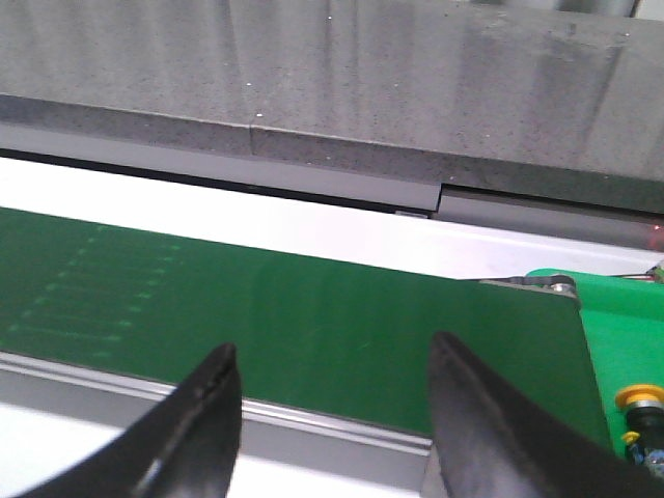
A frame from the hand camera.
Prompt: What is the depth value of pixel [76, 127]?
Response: 615 millimeters

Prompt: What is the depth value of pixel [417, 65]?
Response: 732 millimeters

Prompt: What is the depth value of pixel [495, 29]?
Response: 881 millimeters

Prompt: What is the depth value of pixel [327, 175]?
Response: 603 millimeters

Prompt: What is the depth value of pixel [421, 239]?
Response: 581 millimeters

